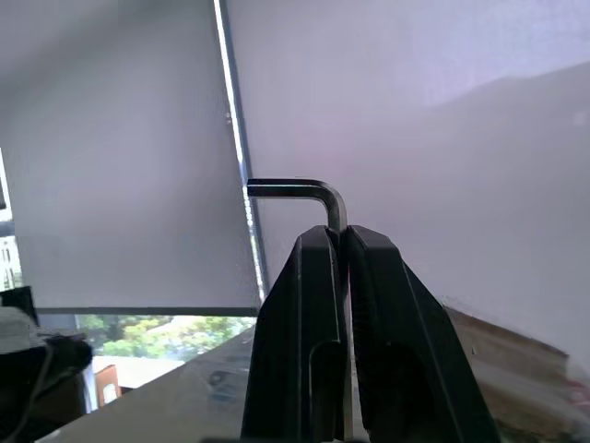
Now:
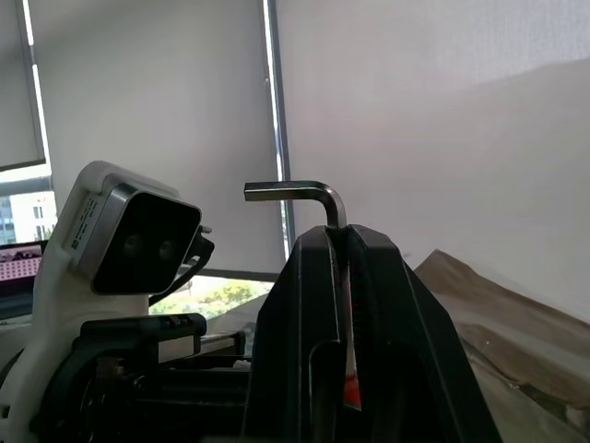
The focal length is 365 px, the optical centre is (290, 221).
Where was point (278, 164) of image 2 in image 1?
[245, 198]
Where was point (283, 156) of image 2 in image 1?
hidden
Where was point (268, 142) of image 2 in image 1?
[233, 177]
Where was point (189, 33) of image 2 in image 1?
[148, 72]
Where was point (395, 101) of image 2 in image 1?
[353, 132]
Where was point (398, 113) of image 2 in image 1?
[357, 143]
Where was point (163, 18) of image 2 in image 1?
[121, 59]
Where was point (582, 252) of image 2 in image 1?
[542, 270]
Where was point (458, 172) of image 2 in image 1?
[419, 198]
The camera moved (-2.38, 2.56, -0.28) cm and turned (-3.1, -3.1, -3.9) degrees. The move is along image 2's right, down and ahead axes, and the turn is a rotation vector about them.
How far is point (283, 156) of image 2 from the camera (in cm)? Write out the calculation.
Match in image 1: hidden, so can't triangulate
Depth ~ 78.5 cm
